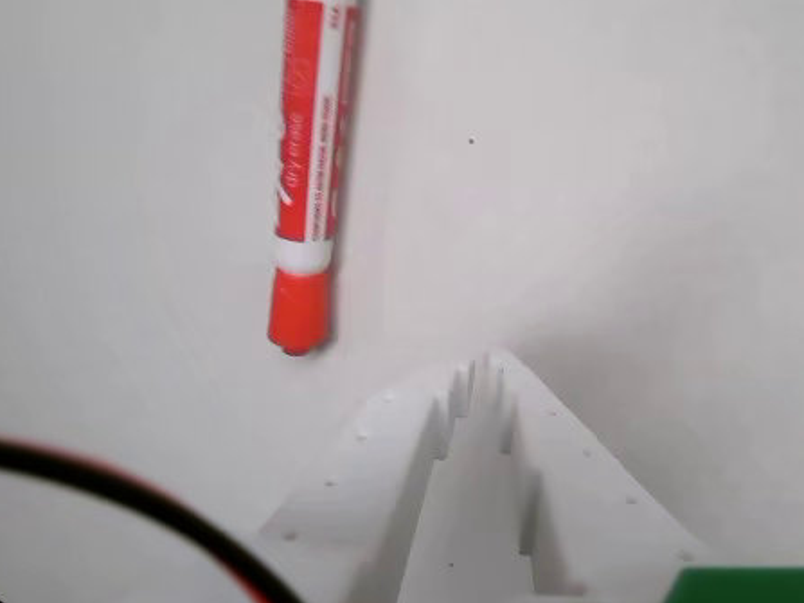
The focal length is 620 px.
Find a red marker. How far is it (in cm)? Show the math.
Pixel: (322, 4)
Opposite edges: (283, 137), (342, 143)
Size in the image = √((342 - 283)² + (143 - 137)²) = 59 px
Physical size ≈ 1.8 cm
Distance = focal length × physical size / size in the image = 620 × 1.8 / 59 = 18.9 cm
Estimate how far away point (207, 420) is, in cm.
24.8
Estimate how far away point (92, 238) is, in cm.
22.9
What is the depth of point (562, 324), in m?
0.212
